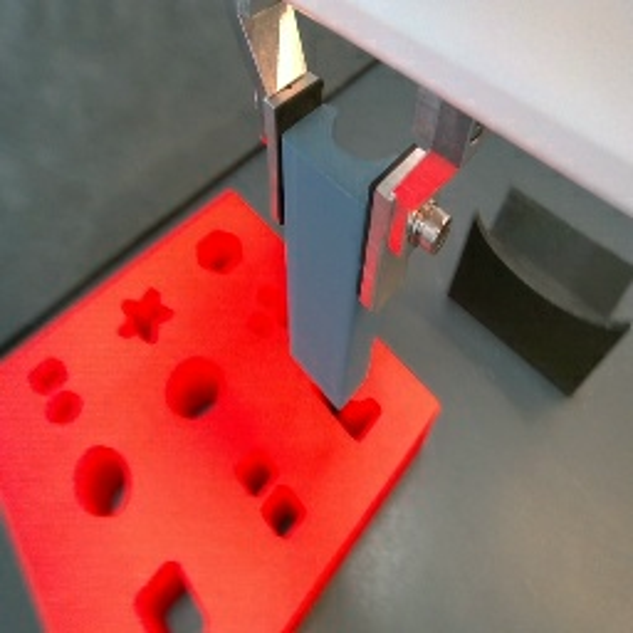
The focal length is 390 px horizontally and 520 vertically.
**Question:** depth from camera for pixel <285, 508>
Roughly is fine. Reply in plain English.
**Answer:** The range from the camera to pixel <285, 508> is 24 centimeters.

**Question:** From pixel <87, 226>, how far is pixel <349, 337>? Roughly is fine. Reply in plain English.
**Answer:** The 3D distance between pixel <87, 226> and pixel <349, 337> comes to 31 centimeters.

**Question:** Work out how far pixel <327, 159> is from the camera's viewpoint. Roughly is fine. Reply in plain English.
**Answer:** Seen from the camera, pixel <327, 159> lies at a depth of 12 centimeters.

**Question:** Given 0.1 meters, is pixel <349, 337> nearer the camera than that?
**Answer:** no

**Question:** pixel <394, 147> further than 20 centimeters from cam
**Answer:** yes

